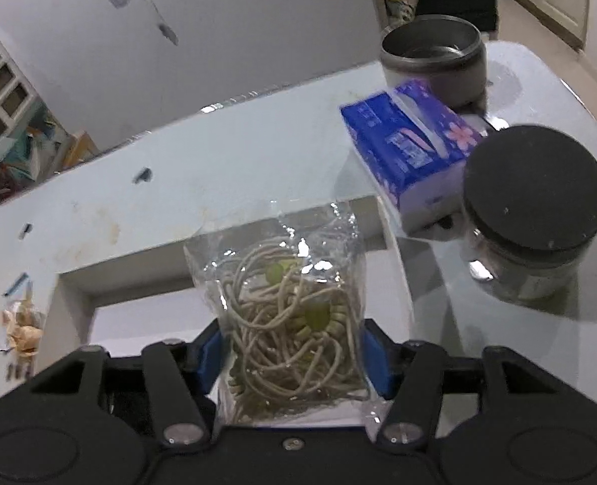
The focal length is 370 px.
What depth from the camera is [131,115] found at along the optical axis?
1151 millimetres

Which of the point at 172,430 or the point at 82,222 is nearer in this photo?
the point at 172,430

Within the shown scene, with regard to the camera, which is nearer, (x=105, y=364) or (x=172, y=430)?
(x=172, y=430)

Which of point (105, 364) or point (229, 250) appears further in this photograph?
point (229, 250)

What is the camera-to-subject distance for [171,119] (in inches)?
46.34

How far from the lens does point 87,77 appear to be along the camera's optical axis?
3.305 ft

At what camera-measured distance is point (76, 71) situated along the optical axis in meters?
0.982

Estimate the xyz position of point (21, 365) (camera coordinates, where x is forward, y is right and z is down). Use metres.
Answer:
(0.346, -0.335, 0.152)

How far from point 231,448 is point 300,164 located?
0.336 m

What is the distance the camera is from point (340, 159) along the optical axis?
35.7cm

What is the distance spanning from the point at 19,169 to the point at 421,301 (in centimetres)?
121.8

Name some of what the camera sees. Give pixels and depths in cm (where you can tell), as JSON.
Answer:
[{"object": "crumpled peach wrapper", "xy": [24, 326], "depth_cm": 34.2}, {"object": "blue tissue pack", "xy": [409, 140], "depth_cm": 26.1}, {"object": "grey metal pot", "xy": [434, 56]}, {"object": "table", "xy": [168, 205], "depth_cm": 40.3}, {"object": "black-lidded glass jar", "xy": [534, 205]}]

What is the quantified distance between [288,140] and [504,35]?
188.2 cm

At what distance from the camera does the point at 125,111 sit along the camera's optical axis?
1138 mm

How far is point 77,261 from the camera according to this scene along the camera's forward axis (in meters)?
0.409

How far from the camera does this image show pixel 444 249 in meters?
0.272

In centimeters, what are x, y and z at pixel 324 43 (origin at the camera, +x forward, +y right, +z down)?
(99.1, 7.6, -58.6)

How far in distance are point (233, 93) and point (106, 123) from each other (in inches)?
18.98
